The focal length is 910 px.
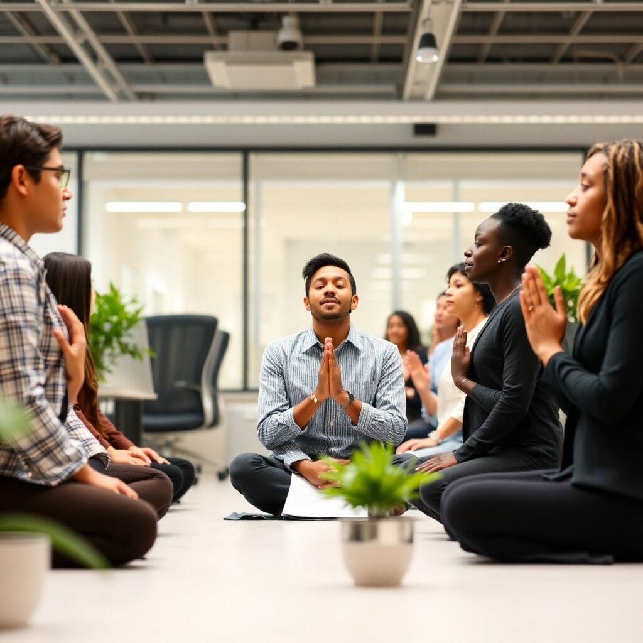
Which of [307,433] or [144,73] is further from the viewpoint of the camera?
[144,73]

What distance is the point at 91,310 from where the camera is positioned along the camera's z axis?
3.17 m

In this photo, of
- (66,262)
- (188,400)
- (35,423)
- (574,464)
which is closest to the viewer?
(35,423)

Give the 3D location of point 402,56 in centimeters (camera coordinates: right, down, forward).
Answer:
(66, -218, 748)

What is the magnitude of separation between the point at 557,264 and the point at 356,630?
361 cm

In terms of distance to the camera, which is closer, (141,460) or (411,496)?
(411,496)

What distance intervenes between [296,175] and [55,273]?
5507 mm

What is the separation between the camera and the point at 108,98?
7898 mm

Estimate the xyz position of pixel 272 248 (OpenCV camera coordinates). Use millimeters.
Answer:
(-454, -673, 8383)

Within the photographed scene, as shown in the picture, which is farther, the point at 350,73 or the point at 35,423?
the point at 350,73

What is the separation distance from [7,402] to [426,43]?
451cm

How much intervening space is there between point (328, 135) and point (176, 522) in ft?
17.3

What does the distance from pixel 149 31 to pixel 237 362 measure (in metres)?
2.97

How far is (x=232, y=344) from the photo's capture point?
8281 mm

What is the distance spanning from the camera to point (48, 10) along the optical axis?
5.88 m

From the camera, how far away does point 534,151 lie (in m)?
8.35

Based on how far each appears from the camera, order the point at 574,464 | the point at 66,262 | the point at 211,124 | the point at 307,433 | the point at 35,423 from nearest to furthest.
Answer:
the point at 35,423, the point at 574,464, the point at 66,262, the point at 307,433, the point at 211,124

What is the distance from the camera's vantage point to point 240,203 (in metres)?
8.40

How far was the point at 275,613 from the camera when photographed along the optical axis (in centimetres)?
172

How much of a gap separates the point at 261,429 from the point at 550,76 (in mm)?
5276

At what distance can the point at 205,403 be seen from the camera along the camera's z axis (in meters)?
6.77

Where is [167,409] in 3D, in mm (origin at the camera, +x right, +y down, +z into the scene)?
(-1140, 648, 6734)

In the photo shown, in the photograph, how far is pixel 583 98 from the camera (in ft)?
26.0
